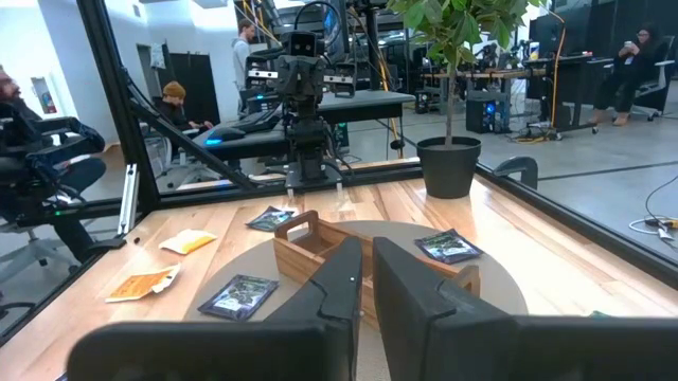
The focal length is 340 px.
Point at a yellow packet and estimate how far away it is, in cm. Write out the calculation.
Location: (152, 282)
Endpoints: (112, 293), (175, 277)
Apparent size = √((175 - 112)² + (293 - 277)²) = 65 px
True size ≈ 8.2 cm
Depth = focal length · true size / apparent size = 340 · 8.2 / 65 = 42.9 cm
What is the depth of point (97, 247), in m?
0.579
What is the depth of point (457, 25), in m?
0.518
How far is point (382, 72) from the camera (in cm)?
149.9
